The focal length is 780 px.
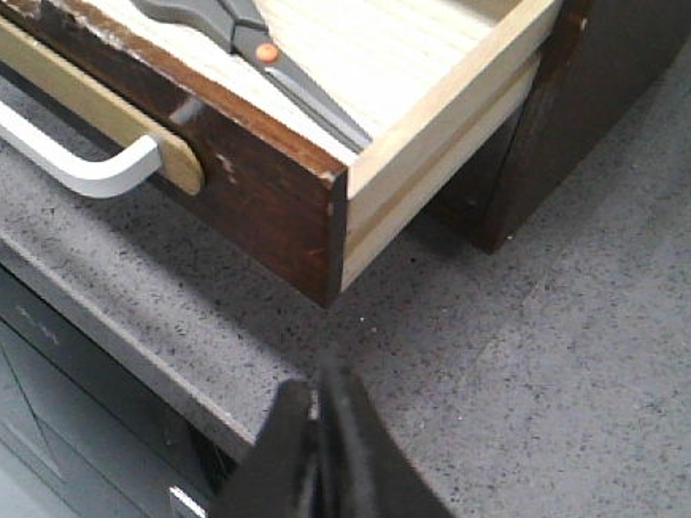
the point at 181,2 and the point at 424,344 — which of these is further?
the point at 424,344

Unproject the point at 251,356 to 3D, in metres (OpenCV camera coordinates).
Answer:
(-0.047, 0.049, 0.396)

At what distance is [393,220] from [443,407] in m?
0.127

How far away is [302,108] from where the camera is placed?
339 mm

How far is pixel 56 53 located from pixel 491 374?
10.03 inches

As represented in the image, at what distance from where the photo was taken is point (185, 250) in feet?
1.413

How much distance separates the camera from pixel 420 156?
0.939 feet

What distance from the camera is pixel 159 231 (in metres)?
0.436

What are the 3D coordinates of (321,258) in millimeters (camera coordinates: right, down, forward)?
(-8, 0, 266)

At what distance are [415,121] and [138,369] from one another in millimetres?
221

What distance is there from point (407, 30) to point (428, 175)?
97 mm

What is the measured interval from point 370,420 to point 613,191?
16.82 inches

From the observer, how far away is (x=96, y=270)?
41.6 centimetres

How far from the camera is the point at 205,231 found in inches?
17.29

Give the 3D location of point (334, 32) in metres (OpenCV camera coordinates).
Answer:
(-0.005, -0.107, 0.367)

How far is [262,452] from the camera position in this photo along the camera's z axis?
0.091 metres

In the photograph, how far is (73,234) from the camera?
1.407ft

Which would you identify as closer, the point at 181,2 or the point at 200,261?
the point at 181,2

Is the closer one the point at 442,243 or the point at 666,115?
the point at 442,243

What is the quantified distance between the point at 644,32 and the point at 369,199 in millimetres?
239

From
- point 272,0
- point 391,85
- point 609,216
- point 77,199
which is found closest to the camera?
point 391,85

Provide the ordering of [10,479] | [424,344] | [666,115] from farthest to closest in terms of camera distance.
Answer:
[10,479], [666,115], [424,344]

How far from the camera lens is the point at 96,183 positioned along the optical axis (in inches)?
10.86
